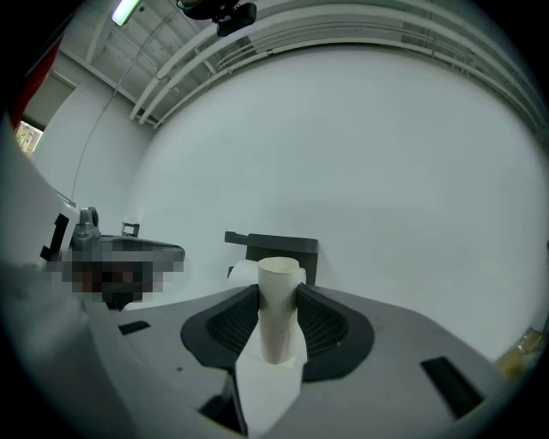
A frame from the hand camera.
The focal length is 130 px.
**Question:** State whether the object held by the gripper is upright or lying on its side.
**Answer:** Standing upright

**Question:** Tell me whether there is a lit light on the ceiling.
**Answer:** Yes, there is a lit light on the ceiling.

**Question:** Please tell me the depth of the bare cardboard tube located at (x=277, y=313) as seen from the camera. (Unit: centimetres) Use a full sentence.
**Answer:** Relative to the camera, the bare cardboard tube located at (x=277, y=313) sits at a depth of 9.9 centimeters.

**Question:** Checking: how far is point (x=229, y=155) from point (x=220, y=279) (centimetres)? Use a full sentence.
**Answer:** The vector from point (x=229, y=155) to point (x=220, y=279) has a length of 40.4 centimeters.

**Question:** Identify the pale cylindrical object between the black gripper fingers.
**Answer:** It looks like a pale tube or roll.

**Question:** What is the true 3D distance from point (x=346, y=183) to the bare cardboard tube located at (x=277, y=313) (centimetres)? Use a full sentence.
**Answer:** The segment joining point (x=346, y=183) and the bare cardboard tube located at (x=277, y=313) has a length of 27.1 centimeters.

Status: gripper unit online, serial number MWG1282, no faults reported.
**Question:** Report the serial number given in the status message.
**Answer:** The serial number is MWG1282.

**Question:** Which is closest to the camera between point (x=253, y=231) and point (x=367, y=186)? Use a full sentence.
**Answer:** Looking at point (x=253, y=231) and point (x=367, y=186), what sits nearer the lens is point (x=367, y=186).

